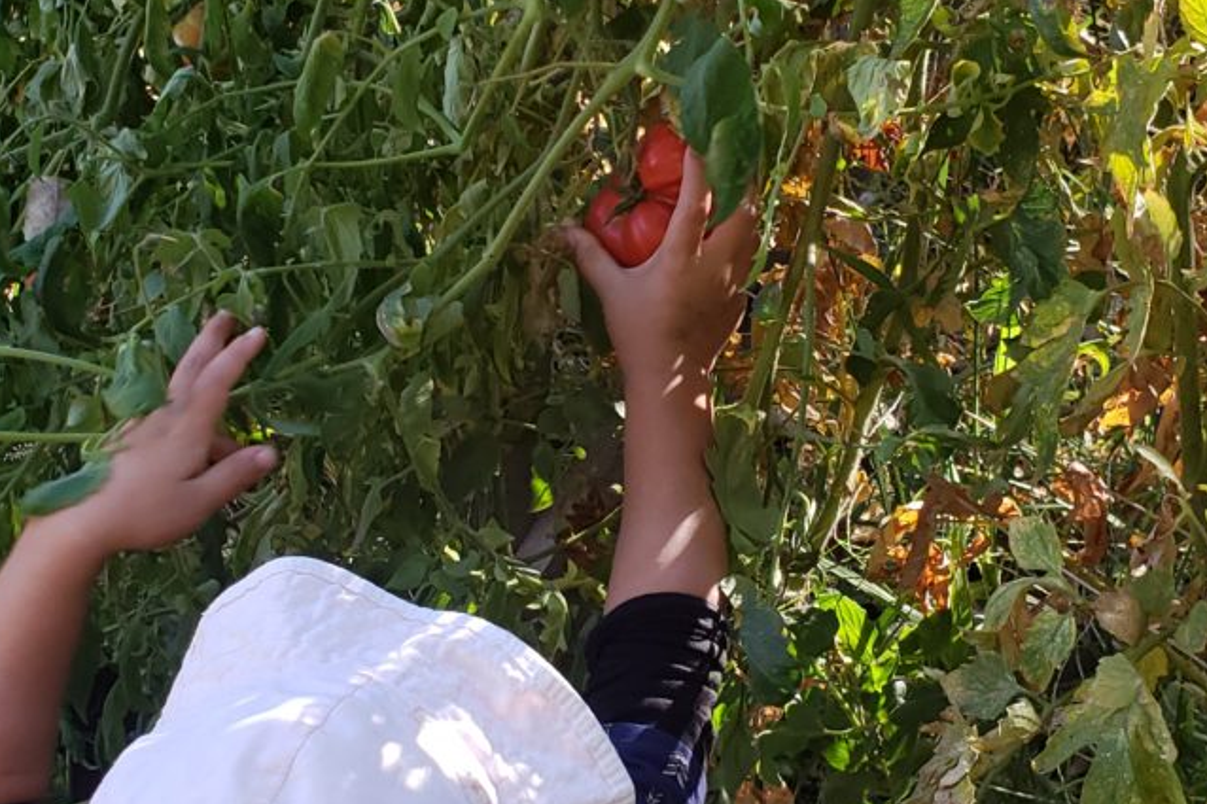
1. Along the viewing direction, how far away is the red tomato at (629, 224)?
(a) 4.3 ft
(b) 7.5 ft
a
